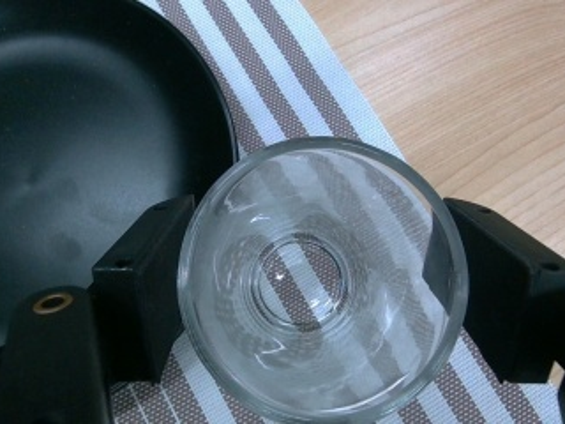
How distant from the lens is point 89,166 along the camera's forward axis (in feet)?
0.638

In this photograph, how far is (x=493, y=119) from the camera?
20.8 cm

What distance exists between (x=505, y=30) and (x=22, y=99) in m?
0.269

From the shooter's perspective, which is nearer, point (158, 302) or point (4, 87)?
point (158, 302)

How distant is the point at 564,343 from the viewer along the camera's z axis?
0.072m

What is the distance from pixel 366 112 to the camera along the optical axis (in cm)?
20.8

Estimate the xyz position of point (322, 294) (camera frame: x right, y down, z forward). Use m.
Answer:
(0.019, 0.038, 0.180)

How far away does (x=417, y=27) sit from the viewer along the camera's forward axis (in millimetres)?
219

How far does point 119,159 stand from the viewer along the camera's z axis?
19.5 cm

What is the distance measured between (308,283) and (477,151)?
0.382 feet

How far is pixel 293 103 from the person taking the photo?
0.687 feet

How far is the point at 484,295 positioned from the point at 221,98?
0.456 feet

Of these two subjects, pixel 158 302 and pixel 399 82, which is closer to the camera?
pixel 158 302

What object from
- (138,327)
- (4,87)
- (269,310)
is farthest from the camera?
(4,87)

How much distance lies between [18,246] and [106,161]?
5.9cm

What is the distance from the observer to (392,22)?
22.0 cm

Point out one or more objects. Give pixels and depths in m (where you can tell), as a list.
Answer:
- striped placemat (278,80): 0.212 m
- small clear glass (295,219)
- black plate (39,159): 0.195 m

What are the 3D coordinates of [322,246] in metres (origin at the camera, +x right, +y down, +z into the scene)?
(0.018, 0.016, 0.178)
